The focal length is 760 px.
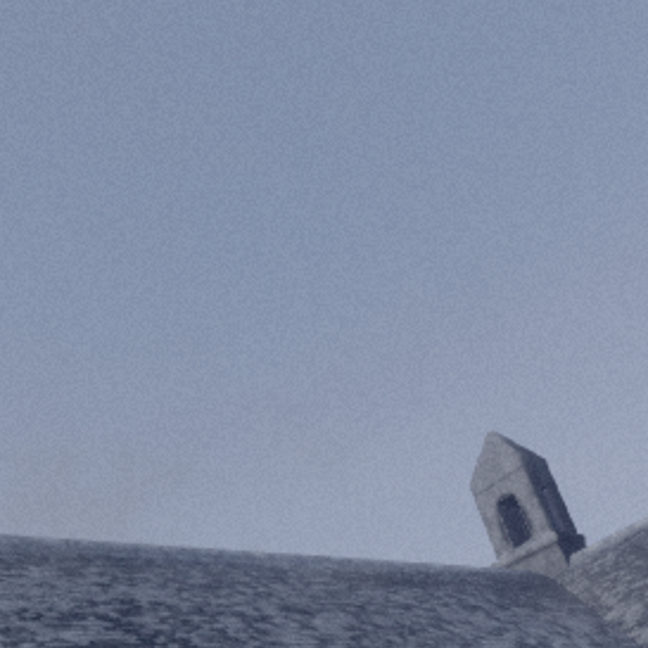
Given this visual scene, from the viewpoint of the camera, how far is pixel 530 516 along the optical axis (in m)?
18.9

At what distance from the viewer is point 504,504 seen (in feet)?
65.4

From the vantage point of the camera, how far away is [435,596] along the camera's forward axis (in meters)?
13.2

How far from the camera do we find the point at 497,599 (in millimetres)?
14172

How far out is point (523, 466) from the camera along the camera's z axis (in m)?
19.6

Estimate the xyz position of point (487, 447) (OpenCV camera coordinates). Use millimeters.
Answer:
(4319, 3533, 20849)

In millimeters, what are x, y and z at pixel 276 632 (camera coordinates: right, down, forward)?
(-600, 3986, 9136)

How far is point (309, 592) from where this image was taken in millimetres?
11650

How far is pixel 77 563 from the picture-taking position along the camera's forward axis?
34.0 ft

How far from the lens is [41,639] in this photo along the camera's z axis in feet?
23.5

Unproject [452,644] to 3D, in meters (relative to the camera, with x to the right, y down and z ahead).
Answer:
(1.83, 4.61, 10.36)

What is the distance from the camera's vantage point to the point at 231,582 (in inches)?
441
